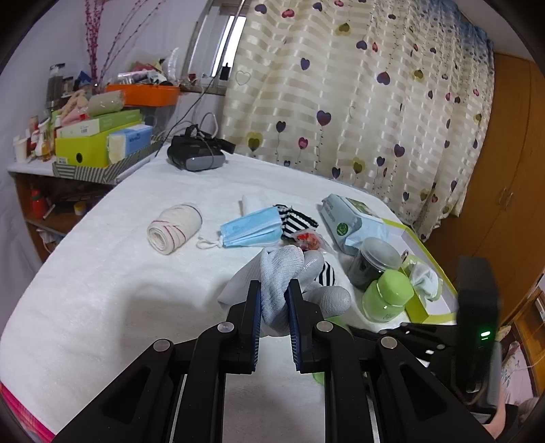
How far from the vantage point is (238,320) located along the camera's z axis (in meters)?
0.085

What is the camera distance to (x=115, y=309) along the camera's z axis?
15.7cm

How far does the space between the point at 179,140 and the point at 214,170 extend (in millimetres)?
119

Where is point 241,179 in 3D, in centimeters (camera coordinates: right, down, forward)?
(-7.2, -12.3, 48.7)

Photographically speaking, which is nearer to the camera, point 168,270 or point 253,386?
point 253,386

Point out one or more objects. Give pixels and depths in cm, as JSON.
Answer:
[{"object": "bunched grey glove", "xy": [281, 273], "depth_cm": 11.2}]

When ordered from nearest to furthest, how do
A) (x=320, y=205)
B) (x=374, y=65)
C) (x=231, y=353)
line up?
(x=231, y=353)
(x=320, y=205)
(x=374, y=65)

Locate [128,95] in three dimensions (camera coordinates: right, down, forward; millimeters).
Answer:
(-491, -466, 479)

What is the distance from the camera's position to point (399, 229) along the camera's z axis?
0.470 metres

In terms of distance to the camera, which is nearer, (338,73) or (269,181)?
(269,181)

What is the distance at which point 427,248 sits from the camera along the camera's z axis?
1025mm

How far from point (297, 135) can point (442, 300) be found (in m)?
0.727

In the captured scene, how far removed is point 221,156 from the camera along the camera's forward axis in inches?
19.75

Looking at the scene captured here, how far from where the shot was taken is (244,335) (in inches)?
2.99

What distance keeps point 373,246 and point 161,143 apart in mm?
644

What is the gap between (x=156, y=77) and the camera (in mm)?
502

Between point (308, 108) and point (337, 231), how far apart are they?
0.588m

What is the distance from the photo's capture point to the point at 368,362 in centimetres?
6.2
